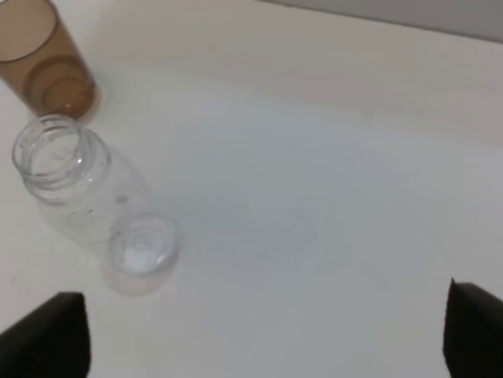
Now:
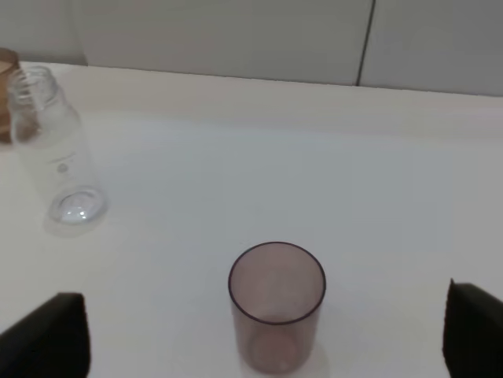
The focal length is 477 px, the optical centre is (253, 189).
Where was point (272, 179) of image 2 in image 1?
[419, 253]
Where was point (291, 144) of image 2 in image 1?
[455, 189]
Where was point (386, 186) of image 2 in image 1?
out of view
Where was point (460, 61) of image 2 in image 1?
out of view
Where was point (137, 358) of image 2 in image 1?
out of view
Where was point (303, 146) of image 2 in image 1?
[472, 195]
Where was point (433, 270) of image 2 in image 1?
out of view
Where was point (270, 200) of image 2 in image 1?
[414, 292]
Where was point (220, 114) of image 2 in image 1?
[356, 114]
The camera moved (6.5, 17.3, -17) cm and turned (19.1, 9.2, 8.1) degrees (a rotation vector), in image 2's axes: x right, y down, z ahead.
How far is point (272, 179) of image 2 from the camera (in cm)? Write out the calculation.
In image 1: (419, 253)
Lens distortion: small
With the camera's turn undone = (419, 253) rotated by (-19.1, -9.2, -8.1) degrees = (368, 401)
Disparity in y = 401 − 179 = 222 px
Pixels from centre = 401 − 189 = 212 px
Depth = (focal length × move down − pixels from centre × move ahead) ÷ disparity = (477 × 17.3 − 212 × (-17)) ÷ 222 = (8252.1 − (-3604)) ÷ 222 = 11856.1 ÷ 222 = 53.4 cm
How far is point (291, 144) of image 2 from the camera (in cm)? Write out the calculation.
In image 1: (455, 189)
Lens distortion: small
With the camera's turn undone = (455, 189) rotated by (-19.1, -9.2, -8.1) degrees = (386, 326)
Disparity in y = 326 − 144 = 182 px
Pixels from centre = 326 − 189 = 137 px
Depth = (focal length × move down − pixels from centre × move ahead) ÷ disparity = (477 × 17.3 − 137 × (-17)) ÷ 182 = (8252.1 − (-2329)) ÷ 182 = 10581.1 ÷ 182 = 58.1 cm
